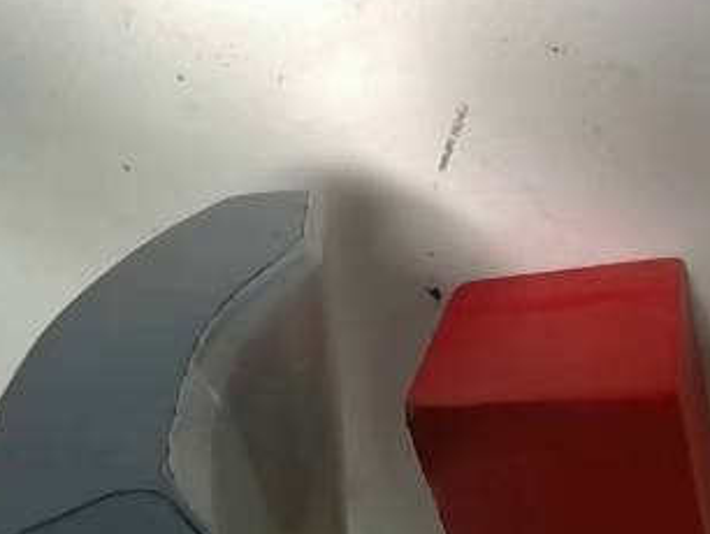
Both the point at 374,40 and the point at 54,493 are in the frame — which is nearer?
the point at 54,493

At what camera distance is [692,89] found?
14.2 cm

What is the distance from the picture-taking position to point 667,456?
126 millimetres

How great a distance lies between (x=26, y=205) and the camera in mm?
196

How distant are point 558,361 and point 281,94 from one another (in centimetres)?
6.9

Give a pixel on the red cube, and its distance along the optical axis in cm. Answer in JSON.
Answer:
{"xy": [571, 423], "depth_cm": 12.8}

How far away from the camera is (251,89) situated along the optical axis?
0.165 meters

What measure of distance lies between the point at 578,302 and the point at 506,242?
0.064ft

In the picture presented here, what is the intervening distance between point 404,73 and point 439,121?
0.010 meters

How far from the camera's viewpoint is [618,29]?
0.141 m

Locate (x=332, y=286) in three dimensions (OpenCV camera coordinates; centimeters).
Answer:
(-0.4, 0.4, 18.1)

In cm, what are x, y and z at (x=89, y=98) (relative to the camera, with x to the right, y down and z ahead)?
(-5.2, -3.3, 17.7)

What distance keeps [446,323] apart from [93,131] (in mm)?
81

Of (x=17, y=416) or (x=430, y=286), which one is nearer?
(x=17, y=416)

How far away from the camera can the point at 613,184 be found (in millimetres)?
153

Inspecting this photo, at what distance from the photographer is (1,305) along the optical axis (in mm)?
214

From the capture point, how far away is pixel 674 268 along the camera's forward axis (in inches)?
6.04

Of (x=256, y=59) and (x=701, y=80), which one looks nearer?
(x=701, y=80)
